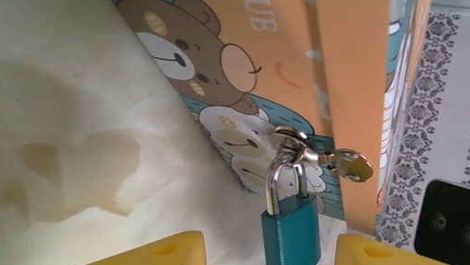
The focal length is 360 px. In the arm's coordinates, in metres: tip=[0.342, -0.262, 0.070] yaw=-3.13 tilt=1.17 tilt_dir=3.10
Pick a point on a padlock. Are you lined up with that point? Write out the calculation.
Padlock: at (290, 217)
Going straight down, the gripper lands at: (112, 195)
Offset right in the picture ≈ 0.023 m
Offset up in the picture ≈ -0.009 m
Picture right, in the arm's axes = (cos(yaw), sin(yaw)) = (cos(-3.13), sin(-3.13)) = (-1.000, -0.012)
Picture up, in the arm's axes = (-sin(yaw), cos(yaw)) = (0.012, -1.000)
Move = offset right · picture right + offset up · picture up = 0.023 · (-1.000, -0.012) + (-0.009) · (0.012, -1.000) = (-0.023, 0.009) m
Target = tip + move = (0.342, -0.262) + (-0.023, 0.009) = (0.319, -0.253) m
Distance to move = √((-0.023)² + 0.009²) = 0.025 m
Lined up (within 0.02 m)? 0.025 ≥ 0.02, so no
